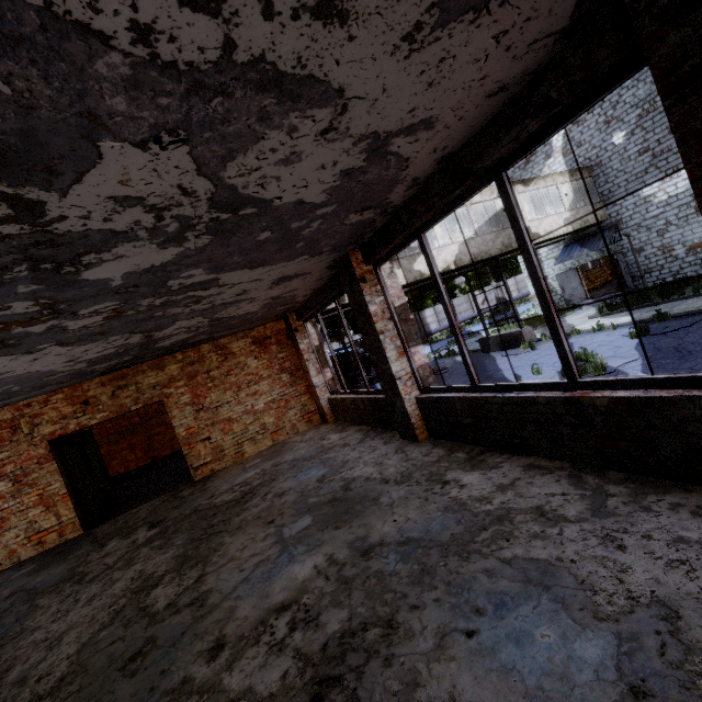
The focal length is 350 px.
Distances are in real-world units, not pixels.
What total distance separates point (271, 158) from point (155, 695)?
3.84m

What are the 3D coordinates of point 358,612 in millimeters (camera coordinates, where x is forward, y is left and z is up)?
(2547, -52, -1898)

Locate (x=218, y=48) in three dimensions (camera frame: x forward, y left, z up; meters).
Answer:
(1.48, 0.56, 1.27)

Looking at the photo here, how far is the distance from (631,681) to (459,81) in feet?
11.0

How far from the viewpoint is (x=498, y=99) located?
2.70 m

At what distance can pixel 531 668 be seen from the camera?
69.4 inches

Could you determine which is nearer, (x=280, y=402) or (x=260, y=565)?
(x=260, y=565)

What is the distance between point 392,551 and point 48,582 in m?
5.95

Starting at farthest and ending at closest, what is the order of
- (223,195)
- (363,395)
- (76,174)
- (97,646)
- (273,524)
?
1. (363,395)
2. (273,524)
3. (97,646)
4. (223,195)
5. (76,174)

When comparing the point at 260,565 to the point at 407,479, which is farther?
the point at 407,479

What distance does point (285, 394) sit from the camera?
9906 millimetres

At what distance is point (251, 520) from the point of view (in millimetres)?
4961

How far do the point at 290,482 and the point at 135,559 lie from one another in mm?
2418

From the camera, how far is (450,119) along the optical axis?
2725 millimetres

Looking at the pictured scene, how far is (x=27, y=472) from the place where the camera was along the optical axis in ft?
25.0

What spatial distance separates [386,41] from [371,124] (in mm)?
649

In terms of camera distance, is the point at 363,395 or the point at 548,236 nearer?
the point at 363,395

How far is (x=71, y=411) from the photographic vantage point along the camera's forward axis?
8039 millimetres

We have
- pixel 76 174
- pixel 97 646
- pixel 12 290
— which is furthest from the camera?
pixel 97 646

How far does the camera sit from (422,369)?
18.7 ft

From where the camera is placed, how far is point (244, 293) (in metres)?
5.64

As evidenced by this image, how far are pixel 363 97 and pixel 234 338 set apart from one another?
823cm

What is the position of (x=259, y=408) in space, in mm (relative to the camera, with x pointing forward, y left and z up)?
(9594, 2503, -1574)
